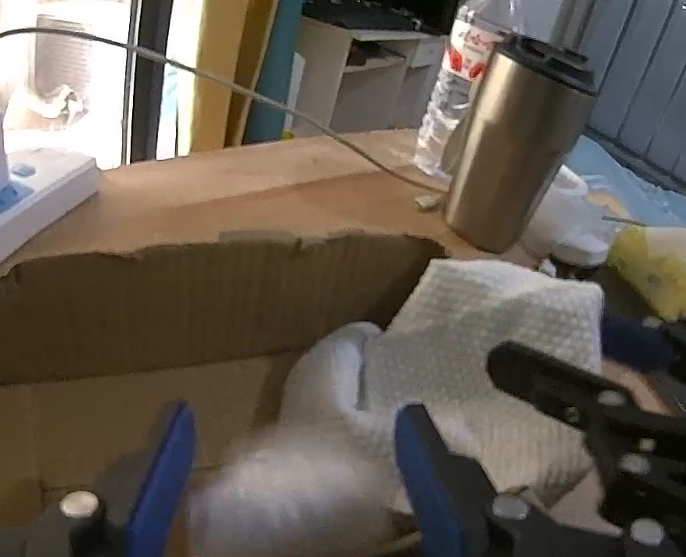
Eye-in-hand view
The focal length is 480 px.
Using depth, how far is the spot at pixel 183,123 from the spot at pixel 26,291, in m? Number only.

0.849

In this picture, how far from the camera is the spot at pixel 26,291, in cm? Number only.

15.4

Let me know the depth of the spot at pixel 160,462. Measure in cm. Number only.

8.8

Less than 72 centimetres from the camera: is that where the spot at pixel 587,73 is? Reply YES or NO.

YES

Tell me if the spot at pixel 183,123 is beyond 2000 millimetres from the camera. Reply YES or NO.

NO

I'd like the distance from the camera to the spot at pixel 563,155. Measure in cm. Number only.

33.0

